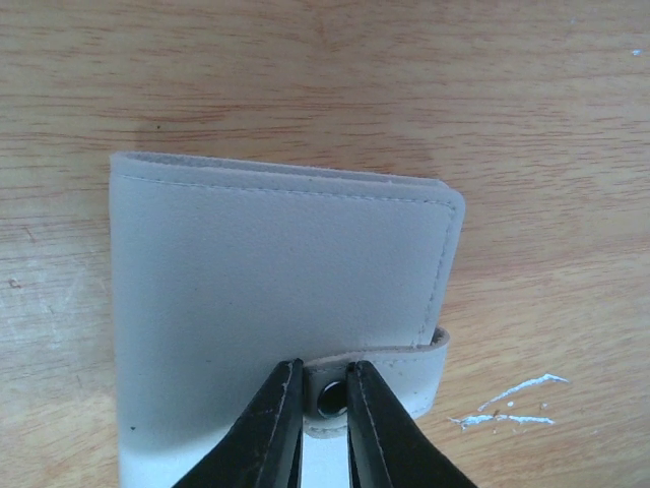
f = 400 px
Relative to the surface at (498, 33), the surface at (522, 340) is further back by 38 millimeters.
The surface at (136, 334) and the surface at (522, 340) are 119 millimeters apart.
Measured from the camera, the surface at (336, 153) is 95 millimeters away.
